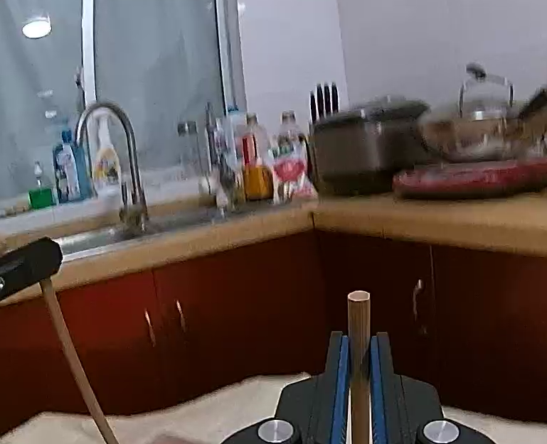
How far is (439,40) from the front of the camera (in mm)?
1254

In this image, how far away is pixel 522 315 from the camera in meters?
0.54

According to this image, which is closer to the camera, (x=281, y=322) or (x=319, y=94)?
(x=281, y=322)

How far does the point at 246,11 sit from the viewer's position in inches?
60.16

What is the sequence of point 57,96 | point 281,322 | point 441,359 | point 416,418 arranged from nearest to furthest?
point 416,418, point 441,359, point 281,322, point 57,96

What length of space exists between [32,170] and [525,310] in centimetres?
138.8

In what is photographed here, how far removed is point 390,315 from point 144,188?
0.92 metres

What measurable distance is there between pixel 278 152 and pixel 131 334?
727 mm

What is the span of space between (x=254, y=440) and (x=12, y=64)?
1.74m

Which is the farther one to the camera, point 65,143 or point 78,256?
point 65,143

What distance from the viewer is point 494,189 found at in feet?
2.42

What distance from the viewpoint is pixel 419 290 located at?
0.74 metres

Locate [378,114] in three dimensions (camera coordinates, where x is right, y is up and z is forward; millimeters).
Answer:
(252, 268, 1041)

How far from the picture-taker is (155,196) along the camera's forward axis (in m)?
1.41

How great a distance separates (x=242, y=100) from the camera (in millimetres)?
1565

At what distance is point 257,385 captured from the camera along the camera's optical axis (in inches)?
25.84

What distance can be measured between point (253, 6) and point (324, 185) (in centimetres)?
83.4

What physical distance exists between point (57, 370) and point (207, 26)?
1397mm

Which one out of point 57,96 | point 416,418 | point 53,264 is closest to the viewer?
point 416,418

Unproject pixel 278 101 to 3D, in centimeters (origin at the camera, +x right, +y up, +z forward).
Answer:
(0.9, 45.0, 160.4)

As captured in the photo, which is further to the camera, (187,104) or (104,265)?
(187,104)

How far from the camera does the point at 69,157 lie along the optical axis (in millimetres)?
1282

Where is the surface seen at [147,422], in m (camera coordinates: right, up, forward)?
(-0.200, -0.293, 0.591)
